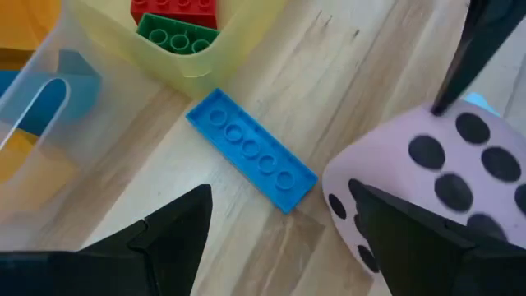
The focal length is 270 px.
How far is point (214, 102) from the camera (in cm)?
19.3
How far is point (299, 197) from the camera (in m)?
0.181
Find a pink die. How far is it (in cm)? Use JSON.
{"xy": [445, 161], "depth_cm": 12.2}
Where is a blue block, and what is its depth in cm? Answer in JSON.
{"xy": [283, 179], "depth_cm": 18.3}
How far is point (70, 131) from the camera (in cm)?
18.9
